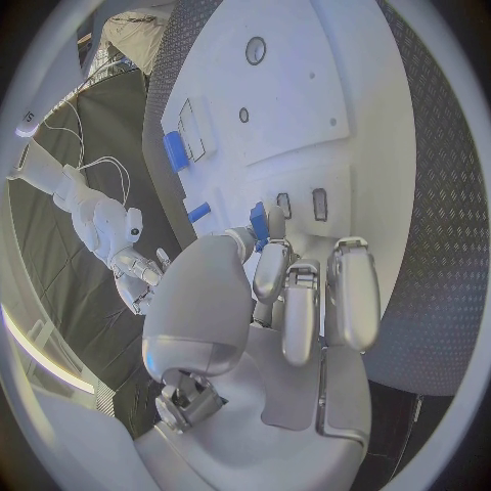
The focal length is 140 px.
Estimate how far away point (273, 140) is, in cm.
10.7
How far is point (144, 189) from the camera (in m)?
0.798
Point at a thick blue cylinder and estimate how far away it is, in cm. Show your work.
Location: (174, 152)
Opposite edges: (169, 133), (182, 169)
Apparent size = sqrt((182 - 169)^2 + (169 - 133)^2) = 38 px
Real size: about 6.1 cm
Depth = focal length * real size / apparent size = 140 * 6.1 / 38 = 22.5 cm
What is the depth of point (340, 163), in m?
0.085
